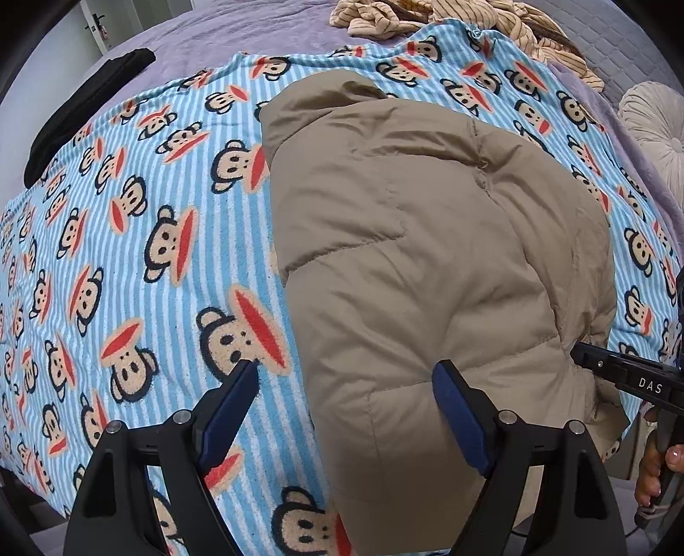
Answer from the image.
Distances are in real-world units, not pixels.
Query: How far are point (276, 382) and point (283, 382) from each other?
Result: 0.2 inches
Query: How far are point (307, 450) and point (263, 323) from each other?
[A] 2.1 inches [B] 4.2 inches
Result: B
Query: How far are point (360, 436) and point (240, 151) from each other?
[A] 11.9 inches [B] 29.9 inches [C] 18.9 inches
Result: A
Query: Quick one: depth of point (307, 450)?
[A] 11.5 inches [B] 6.8 inches
Result: B
Query: Which of point (263, 323) and point (360, 436) is at the front, depth-wise?
[A] point (263, 323) [B] point (360, 436)
Result: B
Query: Of point (276, 382) and point (240, 151), which has the smaller depth?
[A] point (240, 151) [B] point (276, 382)
Result: B
